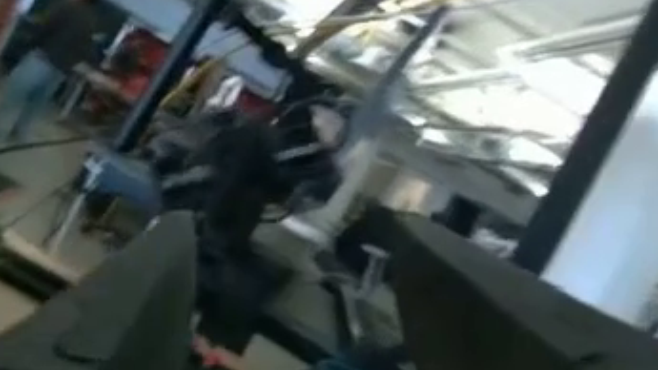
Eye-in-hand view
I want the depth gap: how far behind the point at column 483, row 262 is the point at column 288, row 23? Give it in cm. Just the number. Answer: 463.6
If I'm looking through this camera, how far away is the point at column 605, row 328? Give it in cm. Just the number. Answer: 7.1
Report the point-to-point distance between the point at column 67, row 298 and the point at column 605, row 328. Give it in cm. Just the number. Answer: 5.9
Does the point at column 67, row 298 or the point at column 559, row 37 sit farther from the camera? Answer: point at column 559, row 37
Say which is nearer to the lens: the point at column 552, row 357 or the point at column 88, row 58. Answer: point at column 552, row 357
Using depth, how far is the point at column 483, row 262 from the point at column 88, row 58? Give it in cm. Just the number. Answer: 515.4
